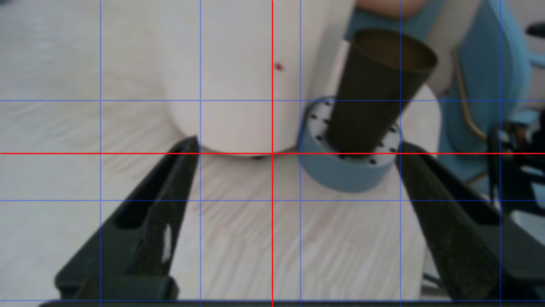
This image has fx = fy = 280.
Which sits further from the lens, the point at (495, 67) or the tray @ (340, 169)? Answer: The point at (495, 67).
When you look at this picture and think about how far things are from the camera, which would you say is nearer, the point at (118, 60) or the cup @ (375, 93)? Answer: The cup @ (375, 93).
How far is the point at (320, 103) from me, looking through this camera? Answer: 35.9 cm.
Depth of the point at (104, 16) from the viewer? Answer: 54.5 cm.
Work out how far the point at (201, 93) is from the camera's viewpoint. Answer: 27.7 cm.
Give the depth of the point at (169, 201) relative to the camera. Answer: 9.6 cm.
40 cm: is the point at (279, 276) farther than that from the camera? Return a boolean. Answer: False
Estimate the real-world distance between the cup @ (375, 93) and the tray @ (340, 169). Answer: 9.7 cm.
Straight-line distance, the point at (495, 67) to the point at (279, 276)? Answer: 80.1 cm.
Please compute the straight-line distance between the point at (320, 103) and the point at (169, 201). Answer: 29.3 cm.
